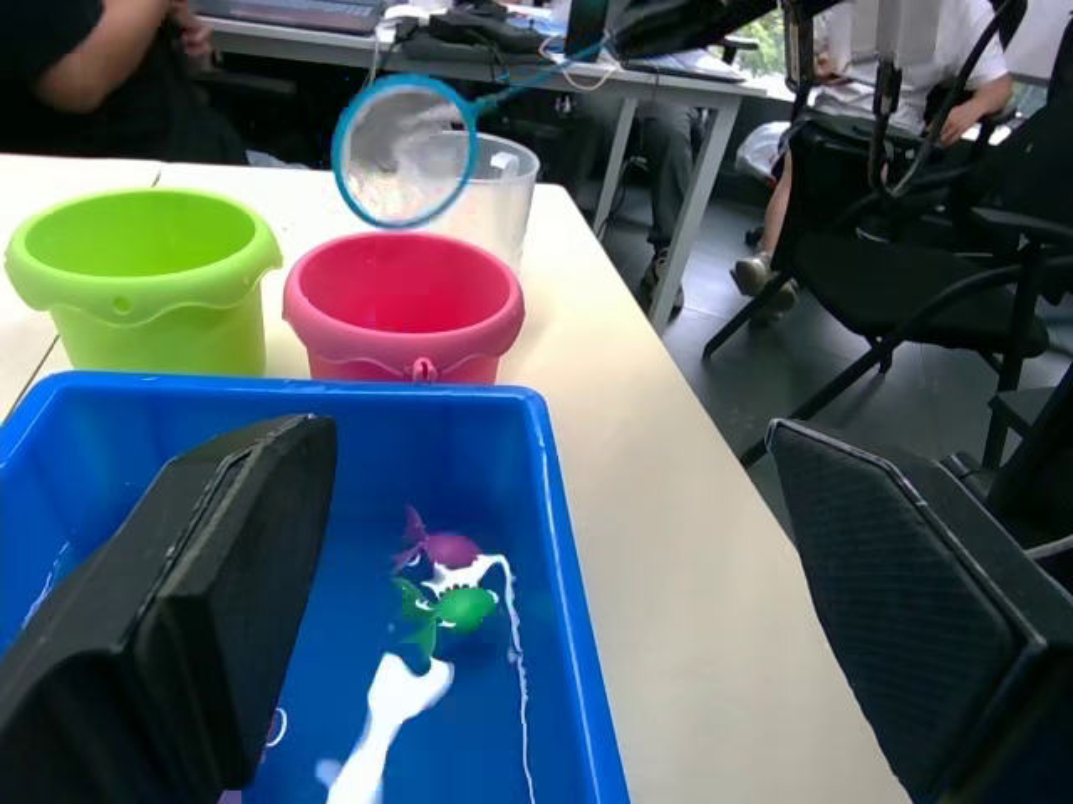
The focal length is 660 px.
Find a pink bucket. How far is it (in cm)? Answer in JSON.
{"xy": [408, 305], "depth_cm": 34.7}
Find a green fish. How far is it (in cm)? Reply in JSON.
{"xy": [463, 607], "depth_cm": 23.4}
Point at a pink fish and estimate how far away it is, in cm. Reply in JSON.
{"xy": [453, 551], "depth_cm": 25.5}
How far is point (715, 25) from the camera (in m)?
0.252
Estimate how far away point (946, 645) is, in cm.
6.0
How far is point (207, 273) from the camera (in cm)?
28.5
